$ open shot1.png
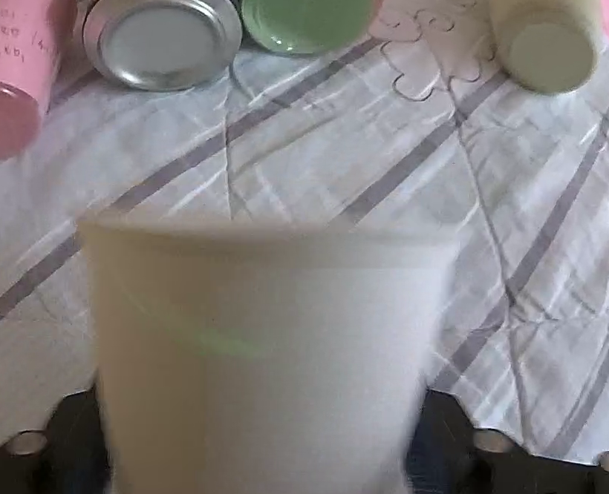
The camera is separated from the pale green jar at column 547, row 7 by 18.5cm.
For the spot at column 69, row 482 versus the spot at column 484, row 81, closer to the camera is the spot at column 69, row 482.
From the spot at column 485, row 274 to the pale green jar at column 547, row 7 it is 14.1cm.
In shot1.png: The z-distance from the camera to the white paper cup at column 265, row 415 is 7.2cm.
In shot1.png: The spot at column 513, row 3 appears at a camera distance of 19.8cm.
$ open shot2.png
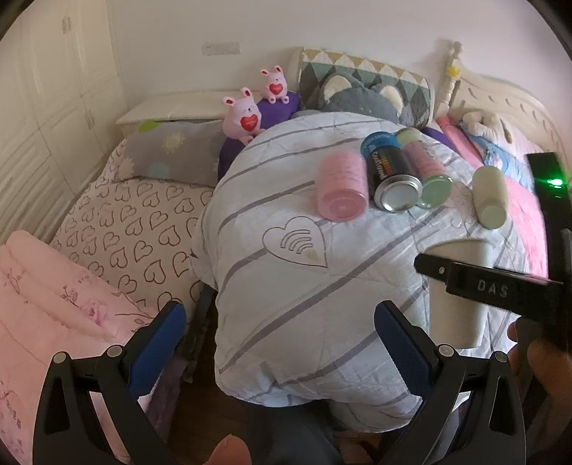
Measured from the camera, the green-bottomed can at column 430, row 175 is 25.1cm away.
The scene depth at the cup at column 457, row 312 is 12.6cm.
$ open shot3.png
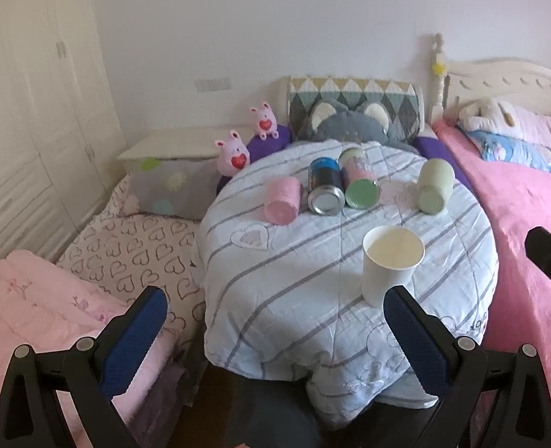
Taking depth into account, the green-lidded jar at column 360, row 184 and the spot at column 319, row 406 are 39.8cm apart.
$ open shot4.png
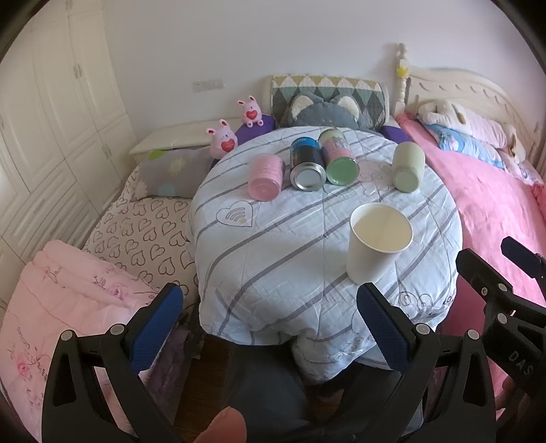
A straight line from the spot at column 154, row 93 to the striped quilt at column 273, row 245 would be 175.6cm long.
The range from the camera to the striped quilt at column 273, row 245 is 29.9cm.
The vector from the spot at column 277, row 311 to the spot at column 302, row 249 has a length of 9.3cm.
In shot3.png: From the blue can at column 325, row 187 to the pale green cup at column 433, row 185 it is 19.8cm.
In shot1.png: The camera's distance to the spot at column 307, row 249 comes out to 6.7cm.
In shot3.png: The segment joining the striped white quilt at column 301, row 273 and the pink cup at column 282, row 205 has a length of 11.8cm.
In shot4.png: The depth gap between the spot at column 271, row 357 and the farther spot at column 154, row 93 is 93.5cm.
